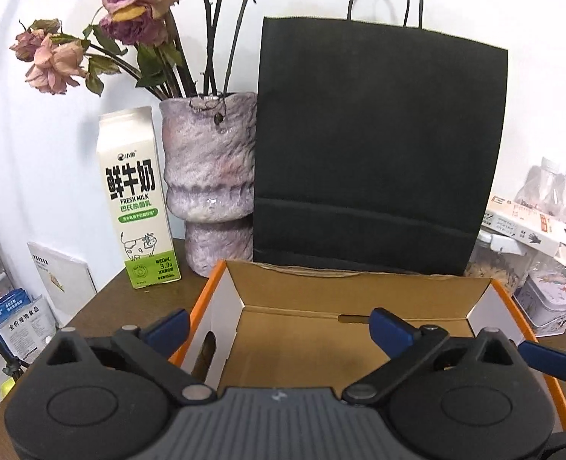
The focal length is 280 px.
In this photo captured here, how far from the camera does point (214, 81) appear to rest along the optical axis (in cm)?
25.8

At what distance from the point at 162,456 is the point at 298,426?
0.092 feet

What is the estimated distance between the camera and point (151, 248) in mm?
340

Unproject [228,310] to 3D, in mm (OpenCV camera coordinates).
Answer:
(-58, 85, 286)

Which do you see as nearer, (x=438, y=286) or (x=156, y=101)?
(x=438, y=286)

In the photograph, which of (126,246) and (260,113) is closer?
(260,113)

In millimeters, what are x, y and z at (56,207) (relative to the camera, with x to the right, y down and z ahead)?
(-636, -71, 600)

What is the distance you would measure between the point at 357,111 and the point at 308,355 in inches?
9.87

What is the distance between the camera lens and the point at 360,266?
0.314 m

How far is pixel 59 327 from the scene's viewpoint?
0.995 meters

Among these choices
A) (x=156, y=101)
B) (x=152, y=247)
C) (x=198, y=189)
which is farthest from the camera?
(x=156, y=101)

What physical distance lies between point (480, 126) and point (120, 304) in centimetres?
47.0

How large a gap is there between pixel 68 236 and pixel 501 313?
0.961 m

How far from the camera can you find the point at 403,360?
72mm

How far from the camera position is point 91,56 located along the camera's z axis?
0.712 ft

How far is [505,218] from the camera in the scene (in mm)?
249

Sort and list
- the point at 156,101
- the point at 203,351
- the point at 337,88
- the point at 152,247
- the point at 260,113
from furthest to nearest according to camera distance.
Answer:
the point at 156,101
the point at 152,247
the point at 260,113
the point at 337,88
the point at 203,351

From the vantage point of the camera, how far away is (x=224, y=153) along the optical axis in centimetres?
29.7

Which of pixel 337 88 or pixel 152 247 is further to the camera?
pixel 152 247

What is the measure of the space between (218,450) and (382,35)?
0.303 m

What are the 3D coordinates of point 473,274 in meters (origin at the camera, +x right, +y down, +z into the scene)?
(0.240, 0.053, 0.293)

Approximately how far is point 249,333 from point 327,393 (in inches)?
10.01

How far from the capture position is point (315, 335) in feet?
0.971
